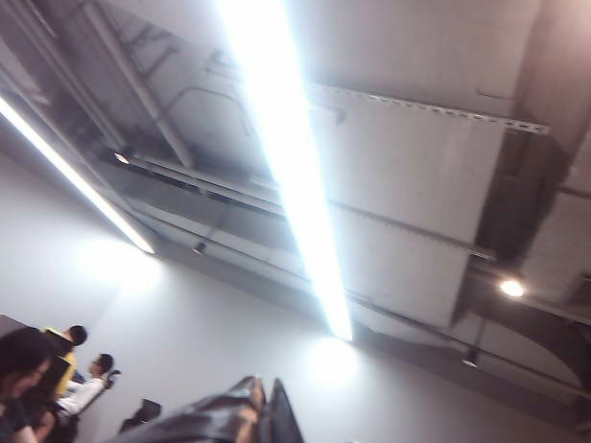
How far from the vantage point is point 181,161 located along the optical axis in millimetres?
5027

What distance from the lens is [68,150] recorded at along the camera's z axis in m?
4.877

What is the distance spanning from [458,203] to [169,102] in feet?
9.750

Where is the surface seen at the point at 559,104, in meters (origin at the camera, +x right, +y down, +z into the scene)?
(1.302, -0.575, 2.121)

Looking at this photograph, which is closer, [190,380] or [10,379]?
[10,379]

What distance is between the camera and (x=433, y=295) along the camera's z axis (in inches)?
139.14

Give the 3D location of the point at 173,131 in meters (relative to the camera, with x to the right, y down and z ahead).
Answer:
(-1.293, -0.950, 4.654)

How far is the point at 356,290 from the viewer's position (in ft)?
13.527

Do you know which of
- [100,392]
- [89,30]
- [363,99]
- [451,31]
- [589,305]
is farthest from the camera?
[100,392]

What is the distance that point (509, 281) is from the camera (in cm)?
304.5

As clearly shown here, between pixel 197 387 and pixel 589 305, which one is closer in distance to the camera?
pixel 589 305

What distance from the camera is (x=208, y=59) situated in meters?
2.326

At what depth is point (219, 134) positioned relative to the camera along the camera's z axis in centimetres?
427.0

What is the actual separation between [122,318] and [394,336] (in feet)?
10.827

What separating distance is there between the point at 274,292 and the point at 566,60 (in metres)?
4.158

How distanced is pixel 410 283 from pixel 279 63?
2.228 meters

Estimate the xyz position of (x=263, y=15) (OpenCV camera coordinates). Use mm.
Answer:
(-127, -820, 1743)

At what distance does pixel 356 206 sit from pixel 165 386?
3292mm

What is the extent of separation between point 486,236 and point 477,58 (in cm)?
169.3

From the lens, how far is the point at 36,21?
152.06 inches

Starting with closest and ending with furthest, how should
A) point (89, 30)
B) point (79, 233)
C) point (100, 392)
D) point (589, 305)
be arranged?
1. point (589, 305)
2. point (89, 30)
3. point (100, 392)
4. point (79, 233)

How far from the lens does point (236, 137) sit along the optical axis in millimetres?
4169

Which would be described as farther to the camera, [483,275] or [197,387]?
[197,387]
